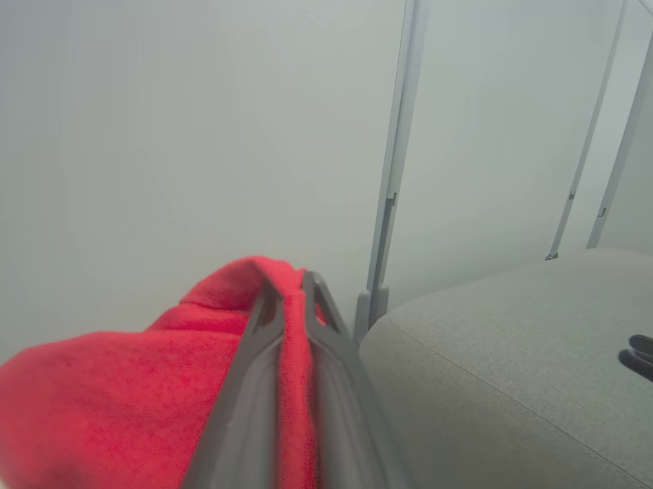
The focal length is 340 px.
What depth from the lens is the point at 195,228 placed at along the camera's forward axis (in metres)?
0.590

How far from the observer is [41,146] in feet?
1.393

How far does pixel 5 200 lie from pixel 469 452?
0.706 metres

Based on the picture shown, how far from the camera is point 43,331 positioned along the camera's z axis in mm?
483

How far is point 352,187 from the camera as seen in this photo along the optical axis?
0.789 m

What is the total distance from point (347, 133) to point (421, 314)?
1.338ft

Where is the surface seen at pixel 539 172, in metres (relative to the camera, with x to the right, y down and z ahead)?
(0.766, -0.257, 1.259)

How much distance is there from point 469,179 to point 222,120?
76.6 centimetres

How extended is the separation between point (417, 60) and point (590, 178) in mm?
1071

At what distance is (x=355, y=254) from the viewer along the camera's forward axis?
2.819ft

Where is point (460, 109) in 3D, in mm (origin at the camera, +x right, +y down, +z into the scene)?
(352, -356, 920)

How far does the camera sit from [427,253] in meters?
1.042

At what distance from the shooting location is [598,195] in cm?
138.5

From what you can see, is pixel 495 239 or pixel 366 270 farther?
pixel 495 239

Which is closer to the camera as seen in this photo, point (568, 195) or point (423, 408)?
point (423, 408)

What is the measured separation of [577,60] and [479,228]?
0.659 m

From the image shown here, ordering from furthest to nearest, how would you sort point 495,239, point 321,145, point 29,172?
point 495,239, point 321,145, point 29,172

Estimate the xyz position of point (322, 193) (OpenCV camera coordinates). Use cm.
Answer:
(-1.0, -11.1, 74.2)

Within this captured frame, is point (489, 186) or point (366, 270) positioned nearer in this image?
point (366, 270)

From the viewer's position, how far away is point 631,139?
1.273 m

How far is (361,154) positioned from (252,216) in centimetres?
29.5

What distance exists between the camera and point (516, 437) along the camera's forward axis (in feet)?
1.293

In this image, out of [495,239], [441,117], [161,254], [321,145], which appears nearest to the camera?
[161,254]
